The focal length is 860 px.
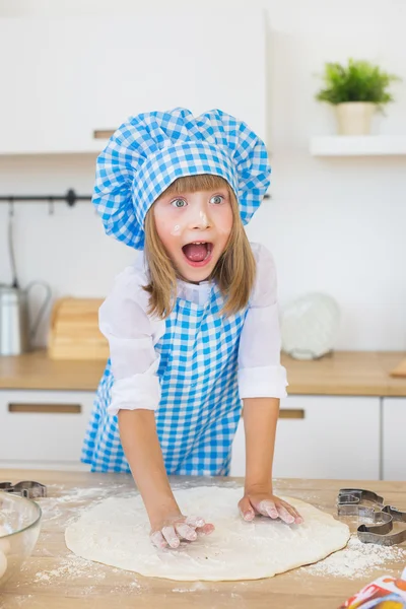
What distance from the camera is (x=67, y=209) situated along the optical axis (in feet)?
9.14

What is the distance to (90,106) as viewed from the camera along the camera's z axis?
2424 millimetres

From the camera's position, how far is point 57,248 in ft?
9.23

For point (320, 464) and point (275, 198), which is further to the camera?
point (275, 198)

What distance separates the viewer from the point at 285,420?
89.4 inches

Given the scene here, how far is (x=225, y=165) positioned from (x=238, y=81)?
1.14 metres

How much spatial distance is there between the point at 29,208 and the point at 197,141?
1.62 metres

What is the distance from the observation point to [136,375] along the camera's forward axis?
1.29m

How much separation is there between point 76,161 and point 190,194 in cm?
156

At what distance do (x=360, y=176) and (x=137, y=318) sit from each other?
152cm

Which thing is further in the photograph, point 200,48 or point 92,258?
point 92,258

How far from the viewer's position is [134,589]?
98 centimetres

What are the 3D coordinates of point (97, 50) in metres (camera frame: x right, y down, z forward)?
(-0.30, -0.71, 2.40)

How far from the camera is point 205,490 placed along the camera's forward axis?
1.35 meters

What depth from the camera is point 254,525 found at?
1192 millimetres

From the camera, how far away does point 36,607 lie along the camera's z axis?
932mm

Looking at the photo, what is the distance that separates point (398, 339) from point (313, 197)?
20.7 inches

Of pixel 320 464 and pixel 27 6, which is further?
pixel 27 6

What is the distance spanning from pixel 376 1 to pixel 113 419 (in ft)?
5.63

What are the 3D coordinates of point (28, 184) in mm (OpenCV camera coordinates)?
(-570, -394, 2799)

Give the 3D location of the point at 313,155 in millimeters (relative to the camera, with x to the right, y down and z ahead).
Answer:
(343, -463, 2664)
